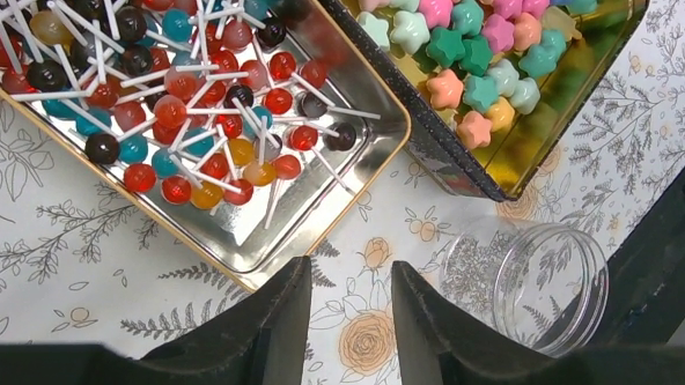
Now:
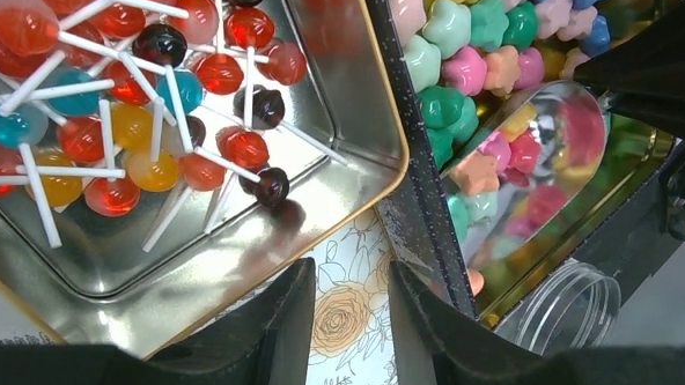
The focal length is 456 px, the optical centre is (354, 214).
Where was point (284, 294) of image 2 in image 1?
on the gripper
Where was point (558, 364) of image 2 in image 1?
on the gripper
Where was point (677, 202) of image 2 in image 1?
out of view
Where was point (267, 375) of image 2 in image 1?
on the gripper
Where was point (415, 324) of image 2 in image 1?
on the gripper
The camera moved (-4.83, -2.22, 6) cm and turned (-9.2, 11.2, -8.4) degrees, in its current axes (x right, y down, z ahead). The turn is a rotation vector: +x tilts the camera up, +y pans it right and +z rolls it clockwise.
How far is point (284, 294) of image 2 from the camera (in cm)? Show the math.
Match in image 1: it moves with the camera, so can't triangulate
Depth by eye ≈ 10.9 cm
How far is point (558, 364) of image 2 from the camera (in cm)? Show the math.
Match in image 1: it moves with the camera, so can't triangulate
Depth by eye ≈ 3.3 cm
